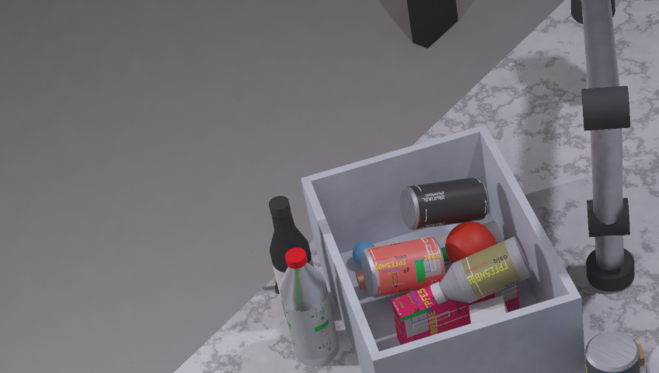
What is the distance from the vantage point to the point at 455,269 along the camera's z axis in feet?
7.464

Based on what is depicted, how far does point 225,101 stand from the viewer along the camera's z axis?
396.0 centimetres

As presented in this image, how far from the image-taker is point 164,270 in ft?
11.632

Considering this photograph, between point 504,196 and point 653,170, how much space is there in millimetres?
313

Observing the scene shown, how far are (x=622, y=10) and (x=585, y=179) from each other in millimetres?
458

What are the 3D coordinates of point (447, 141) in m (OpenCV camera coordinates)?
(0.182, -0.069, 2.453)

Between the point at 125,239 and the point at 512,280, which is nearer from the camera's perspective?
the point at 512,280

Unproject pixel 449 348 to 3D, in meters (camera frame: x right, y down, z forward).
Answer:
(0.164, 0.221, 2.168)

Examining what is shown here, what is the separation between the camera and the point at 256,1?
4260 mm

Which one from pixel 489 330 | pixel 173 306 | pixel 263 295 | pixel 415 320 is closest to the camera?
pixel 489 330

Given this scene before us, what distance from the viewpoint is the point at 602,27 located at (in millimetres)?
2235

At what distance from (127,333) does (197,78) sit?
87.2 centimetres

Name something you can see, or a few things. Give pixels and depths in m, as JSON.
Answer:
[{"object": "can", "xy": [444, 203], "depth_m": 2.364}]

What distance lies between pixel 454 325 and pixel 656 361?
29.8cm

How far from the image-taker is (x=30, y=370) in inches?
133.05

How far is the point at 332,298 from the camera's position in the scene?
2.479m

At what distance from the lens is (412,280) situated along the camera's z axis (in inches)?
91.62

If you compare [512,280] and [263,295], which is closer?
[512,280]
